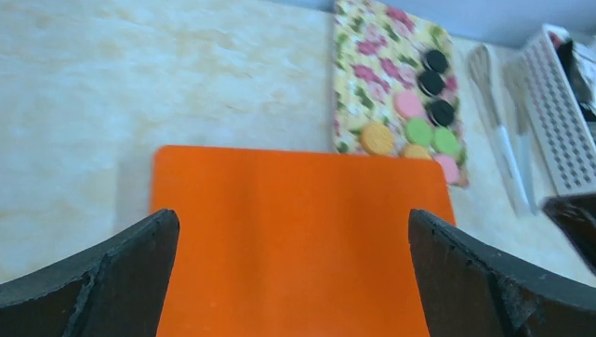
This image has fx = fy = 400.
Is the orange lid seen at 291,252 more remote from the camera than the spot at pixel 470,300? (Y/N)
Y
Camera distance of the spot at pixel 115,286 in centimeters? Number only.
9.8
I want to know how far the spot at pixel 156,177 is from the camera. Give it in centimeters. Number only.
34.5
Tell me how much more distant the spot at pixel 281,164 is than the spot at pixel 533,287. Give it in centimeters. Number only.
31.3
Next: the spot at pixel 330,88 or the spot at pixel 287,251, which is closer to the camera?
spot at pixel 287,251
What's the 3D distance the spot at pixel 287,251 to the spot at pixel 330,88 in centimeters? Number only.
27.0
